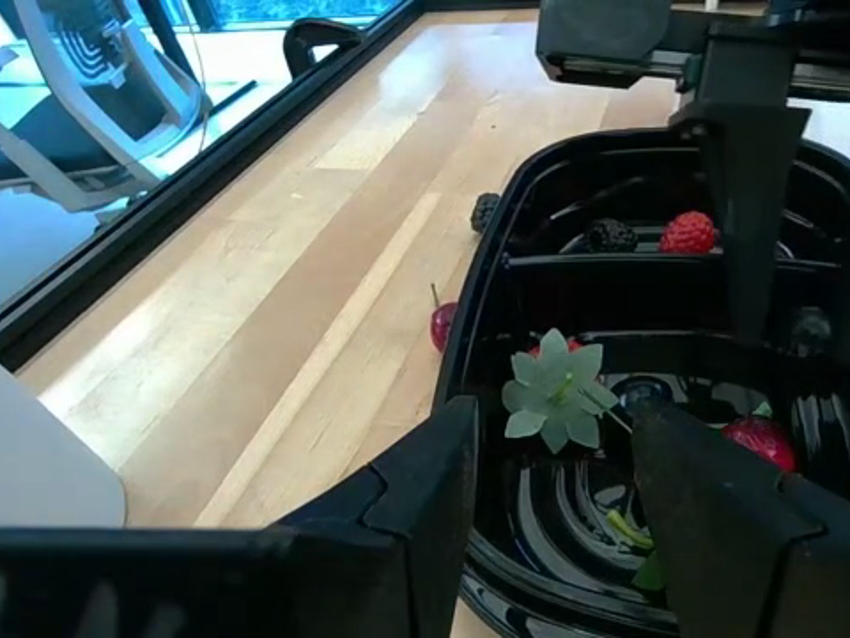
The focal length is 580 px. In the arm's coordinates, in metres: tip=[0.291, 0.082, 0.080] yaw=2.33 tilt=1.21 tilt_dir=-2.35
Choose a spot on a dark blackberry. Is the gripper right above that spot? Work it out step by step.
Dark blackberry: pixel (610, 236)
Going straight down, the gripper lands at: (573, 617)
Offset right in the picture ≈ 0.032 m
Offset up in the picture ≈ 0.166 m
Picture right, in the arm's axes = (cos(yaw), sin(yaw)) = (cos(2.33), sin(2.33)) = (-0.688, 0.725)
Picture up, in the arm's axes = (-sin(yaw), cos(yaw)) = (-0.725, -0.688)
Move = offset right * picture right + offset up * picture up = 0.032 * (-0.688, 0.725) + 0.166 * (-0.725, -0.688) = (-0.142, -0.091) m
New position = tip + move = (0.291, 0.082) + (-0.142, -0.091) = (0.149, -0.009) m
Length of the move = sqrt((-0.142)^2 + (-0.091)^2) = 0.169 m
Lined up (within 0.02 m)? 0.169 >= 0.02, so no
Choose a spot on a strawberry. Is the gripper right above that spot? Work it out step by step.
Strawberry: pixel (755, 431)
Going straight down, the gripper lands at: (573, 617)
Offset right in the picture ≈ 0.064 m
Offset up in the picture ≈ 0.048 m
Picture right, in the arm's axes = (cos(yaw), sin(yaw)) = (cos(2.33), sin(2.33)) = (-0.688, 0.725)
Picture up, in the arm's axes = (-sin(yaw), cos(yaw)) = (-0.725, -0.688)
Move = offset right * picture right + offset up * picture up = 0.064 * (-0.688, 0.725) + 0.048 * (-0.725, -0.688) = (-0.079, 0.013) m
New position = tip + move = (0.291, 0.082) + (-0.079, 0.013) = (0.212, 0.095) m
Length of the move = sqrt((-0.079)^2 + 0.013^2) = 0.080 m
Lined up (within 0.02 m)? 0.080 >= 0.02, so no
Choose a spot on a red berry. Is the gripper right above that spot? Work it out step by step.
Red berry: pixel (687, 233)
Going straight down, the gripper lands at: (573, 617)
Offset right in the picture ≈ 0.068 m
Offset up in the picture ≈ 0.163 m
Picture right, in the arm's axes = (cos(yaw), sin(yaw)) = (cos(2.33), sin(2.33)) = (-0.688, 0.725)
Picture up, in the arm's axes = (-sin(yaw), cos(yaw)) = (-0.725, -0.688)
Move = offset right * picture right + offset up * picture up = 0.068 * (-0.688, 0.725) + 0.163 * (-0.725, -0.688) = (-0.165, -0.063) m
New position = tip + move = (0.291, 0.082) + (-0.165, -0.063) = (0.126, 0.019) m
Length of the move = sqrt((-0.165)^2 + (-0.063)^2) = 0.177 m
Lined up (within 0.02 m)? 0.177 >= 0.02, so no
